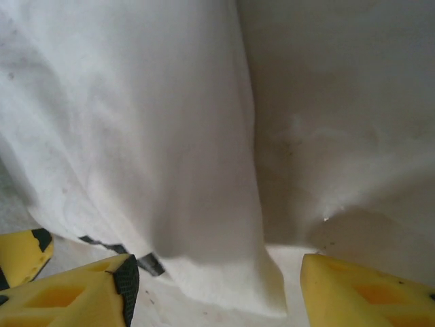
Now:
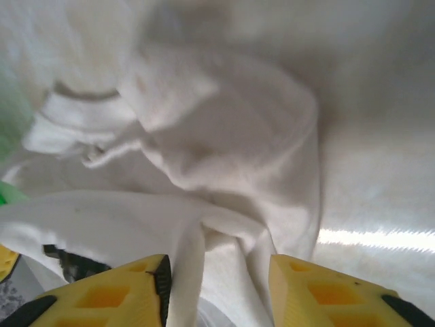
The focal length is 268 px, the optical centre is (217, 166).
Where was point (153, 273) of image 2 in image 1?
on the gripper
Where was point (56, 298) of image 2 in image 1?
on the gripper
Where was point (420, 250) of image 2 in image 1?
out of view
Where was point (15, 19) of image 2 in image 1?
out of view
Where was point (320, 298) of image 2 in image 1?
on the gripper
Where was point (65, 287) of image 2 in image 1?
on the gripper
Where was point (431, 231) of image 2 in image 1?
out of view
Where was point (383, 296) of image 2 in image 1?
on the gripper
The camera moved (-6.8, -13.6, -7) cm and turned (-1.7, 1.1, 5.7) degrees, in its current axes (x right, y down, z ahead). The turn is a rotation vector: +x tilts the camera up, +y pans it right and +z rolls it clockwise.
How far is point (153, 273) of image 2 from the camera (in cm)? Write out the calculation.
In image 1: it moves with the camera, so can't triangulate
Depth by eye ~ 7.7 cm
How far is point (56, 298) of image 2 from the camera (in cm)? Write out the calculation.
In image 1: it moves with the camera, so can't triangulate
Depth by eye ~ 6.3 cm
